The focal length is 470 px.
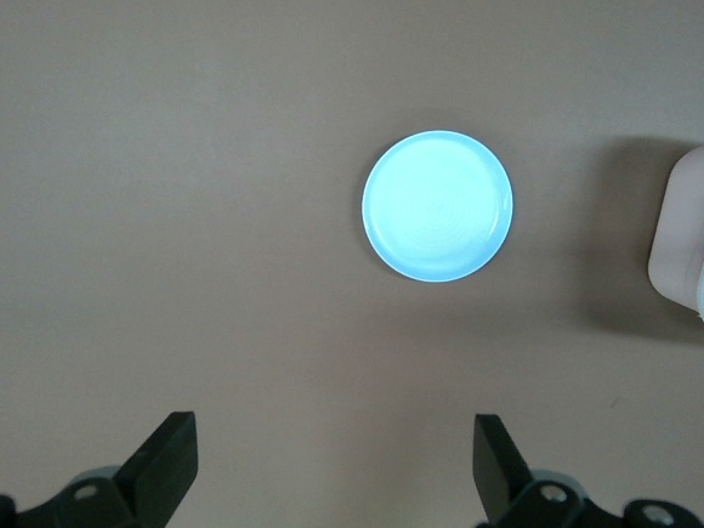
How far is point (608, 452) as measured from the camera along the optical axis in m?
0.645

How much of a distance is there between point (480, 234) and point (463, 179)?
74mm

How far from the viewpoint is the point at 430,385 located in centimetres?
63.3

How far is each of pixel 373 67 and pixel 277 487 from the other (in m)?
0.574

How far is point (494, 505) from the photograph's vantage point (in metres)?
0.125

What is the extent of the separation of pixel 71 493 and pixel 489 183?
55.0 cm

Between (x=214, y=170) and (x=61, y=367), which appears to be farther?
(x=61, y=367)

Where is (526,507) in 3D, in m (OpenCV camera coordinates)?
(0.038, 0.053, 0.100)

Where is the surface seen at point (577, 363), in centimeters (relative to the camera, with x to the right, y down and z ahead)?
(30.5, 13.5, 62.6)

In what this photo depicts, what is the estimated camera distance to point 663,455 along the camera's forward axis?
0.646m

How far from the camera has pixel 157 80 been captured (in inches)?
22.64

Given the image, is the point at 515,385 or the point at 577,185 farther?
the point at 515,385

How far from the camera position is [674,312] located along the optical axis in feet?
2.011

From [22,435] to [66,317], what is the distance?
182 mm

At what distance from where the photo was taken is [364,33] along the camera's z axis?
0.563 metres

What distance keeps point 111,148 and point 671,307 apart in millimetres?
754

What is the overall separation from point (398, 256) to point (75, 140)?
42.7 cm

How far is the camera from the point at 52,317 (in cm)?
62.4

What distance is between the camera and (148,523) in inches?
4.82

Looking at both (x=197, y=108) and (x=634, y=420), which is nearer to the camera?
(x=197, y=108)

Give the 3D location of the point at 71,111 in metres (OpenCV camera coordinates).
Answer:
(-0.345, -0.188, 0.582)
